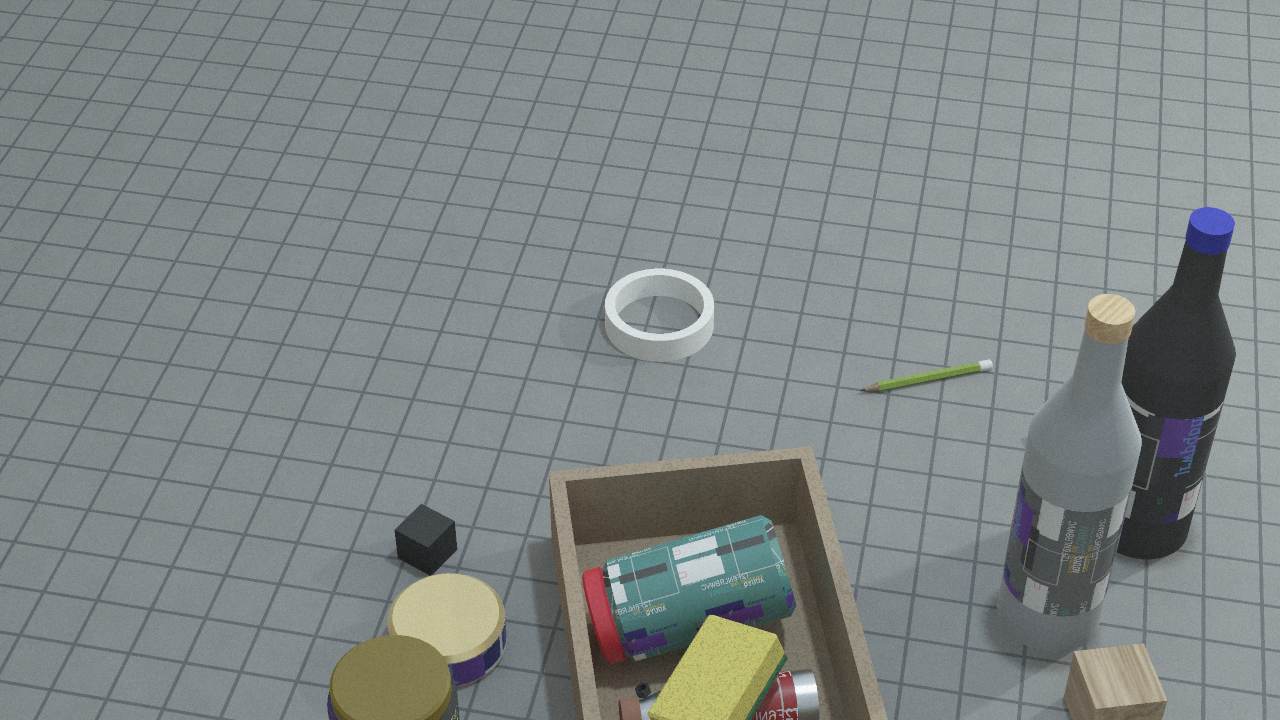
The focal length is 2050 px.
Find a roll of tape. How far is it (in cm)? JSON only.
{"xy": [659, 342], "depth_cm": 171.3}
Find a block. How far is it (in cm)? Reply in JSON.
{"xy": [426, 539], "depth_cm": 153.7}
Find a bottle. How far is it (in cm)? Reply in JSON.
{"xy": [1178, 390], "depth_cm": 144.5}
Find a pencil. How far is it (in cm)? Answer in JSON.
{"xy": [930, 376], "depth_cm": 170.4}
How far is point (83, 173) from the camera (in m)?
1.917
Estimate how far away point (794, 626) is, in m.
1.513
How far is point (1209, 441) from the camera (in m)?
1.496
